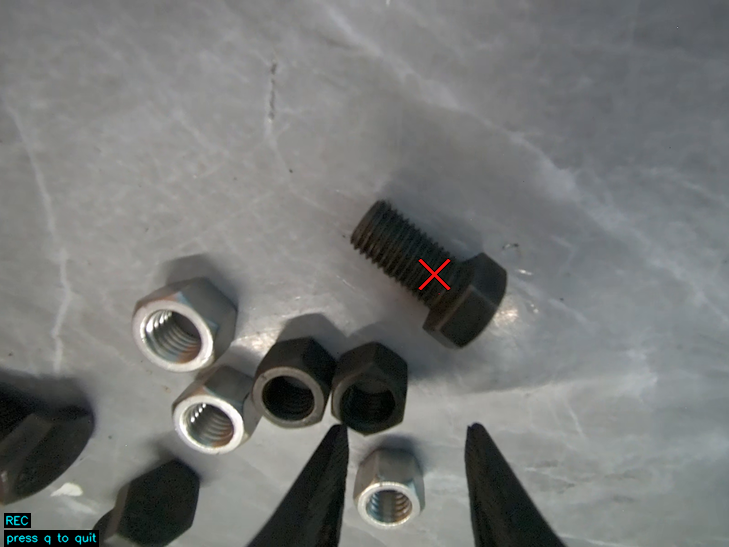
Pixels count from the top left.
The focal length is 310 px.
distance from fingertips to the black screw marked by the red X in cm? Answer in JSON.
{"answer_cm": 5.1}

